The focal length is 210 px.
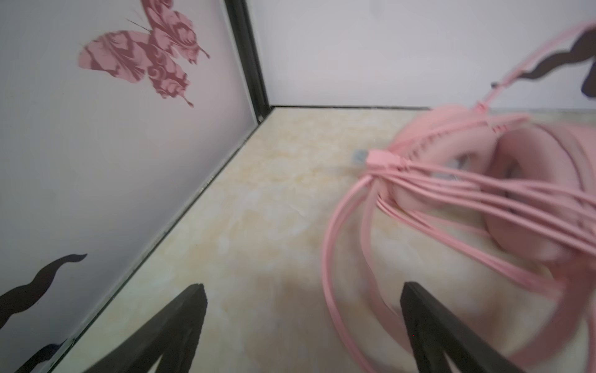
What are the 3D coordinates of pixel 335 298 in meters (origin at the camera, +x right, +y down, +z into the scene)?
(0.029, 0.096, 0.177)

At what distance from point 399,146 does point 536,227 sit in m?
0.096

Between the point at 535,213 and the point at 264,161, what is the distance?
0.293 m

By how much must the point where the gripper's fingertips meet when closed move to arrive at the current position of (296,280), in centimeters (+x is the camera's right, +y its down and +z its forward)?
(-0.3, 3.8, 9.8)

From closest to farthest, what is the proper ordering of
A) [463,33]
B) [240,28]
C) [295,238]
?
1. [295,238]
2. [463,33]
3. [240,28]

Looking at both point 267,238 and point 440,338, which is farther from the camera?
point 267,238

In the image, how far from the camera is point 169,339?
0.073m

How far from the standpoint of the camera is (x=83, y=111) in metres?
0.226

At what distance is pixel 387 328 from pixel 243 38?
49.1 cm

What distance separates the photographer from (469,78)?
1.220 feet

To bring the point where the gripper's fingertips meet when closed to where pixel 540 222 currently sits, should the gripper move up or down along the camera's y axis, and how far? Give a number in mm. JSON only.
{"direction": "up", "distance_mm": 25}

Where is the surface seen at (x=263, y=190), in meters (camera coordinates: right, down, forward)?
(-0.051, 0.016, 0.286)

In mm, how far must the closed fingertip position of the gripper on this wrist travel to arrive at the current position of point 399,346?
109

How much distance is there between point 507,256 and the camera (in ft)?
0.593

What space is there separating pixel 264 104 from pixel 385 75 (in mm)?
272

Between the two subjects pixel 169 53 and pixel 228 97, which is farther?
pixel 228 97

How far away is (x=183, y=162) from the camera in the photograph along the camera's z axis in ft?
1.131

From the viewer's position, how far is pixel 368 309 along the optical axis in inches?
6.60

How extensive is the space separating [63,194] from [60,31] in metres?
0.150

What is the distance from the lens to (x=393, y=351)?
0.147 m

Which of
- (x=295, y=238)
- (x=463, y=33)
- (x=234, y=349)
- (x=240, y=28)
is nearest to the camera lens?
(x=234, y=349)

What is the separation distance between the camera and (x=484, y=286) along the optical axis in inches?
6.59

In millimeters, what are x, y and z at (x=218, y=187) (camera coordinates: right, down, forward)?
(-121, 14, 303)

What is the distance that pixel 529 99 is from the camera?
1.173ft

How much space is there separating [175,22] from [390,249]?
0.408 m

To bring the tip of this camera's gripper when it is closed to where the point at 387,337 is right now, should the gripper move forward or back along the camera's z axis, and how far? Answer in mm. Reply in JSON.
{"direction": "forward", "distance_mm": 59}

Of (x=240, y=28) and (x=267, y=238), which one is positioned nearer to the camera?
(x=267, y=238)
